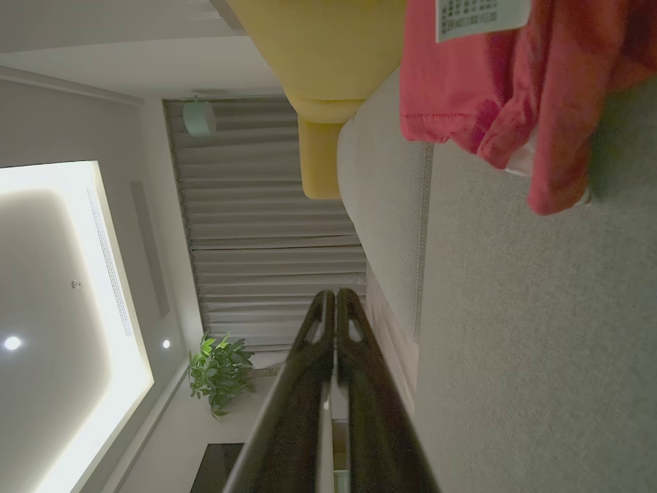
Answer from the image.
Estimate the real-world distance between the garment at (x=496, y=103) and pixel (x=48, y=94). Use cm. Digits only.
314.7
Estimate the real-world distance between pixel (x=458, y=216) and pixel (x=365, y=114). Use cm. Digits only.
87.8
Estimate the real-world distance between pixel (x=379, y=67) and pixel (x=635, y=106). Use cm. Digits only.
82.2
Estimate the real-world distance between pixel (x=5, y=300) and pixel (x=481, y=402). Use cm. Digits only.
282.3
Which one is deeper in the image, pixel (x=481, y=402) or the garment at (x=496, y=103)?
pixel (x=481, y=402)
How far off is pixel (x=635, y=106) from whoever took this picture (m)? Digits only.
0.123
